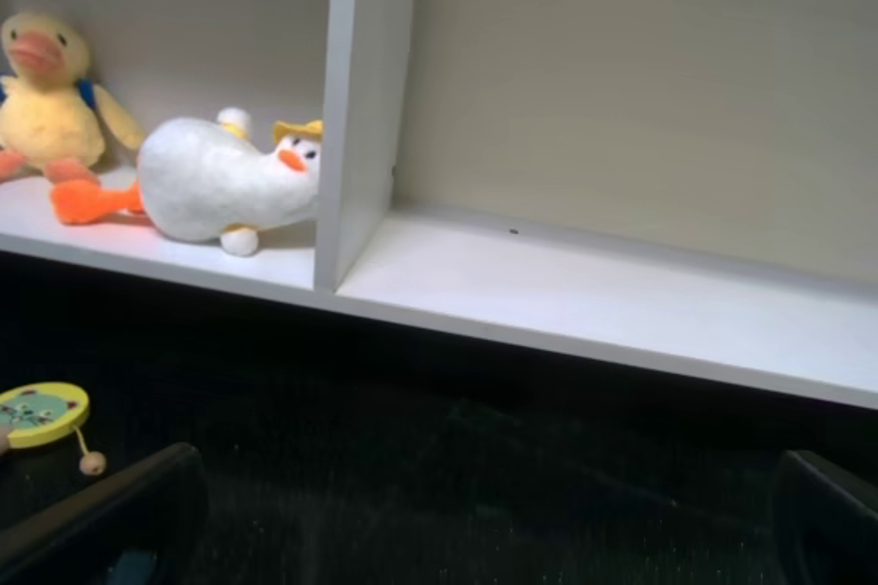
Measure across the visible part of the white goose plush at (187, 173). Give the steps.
Actual span ≈ 7.4 cm
Edge pixels: (178, 238), (195, 119)
Apparent span = √((195 - 178)² + (238 - 119)²) = 120 px
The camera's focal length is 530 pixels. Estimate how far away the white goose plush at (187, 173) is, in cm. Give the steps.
Depth = focal length × actual span / apparent span = 530 × 7.4 / 120 = 32.7 cm
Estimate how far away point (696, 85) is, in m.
0.44
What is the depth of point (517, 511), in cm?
30.4
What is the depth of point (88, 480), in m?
0.27
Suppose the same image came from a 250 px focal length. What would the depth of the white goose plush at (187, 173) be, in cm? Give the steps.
Depth = focal length × actual span / apparent span = 250 × 7.4 / 120 = 15.4 cm
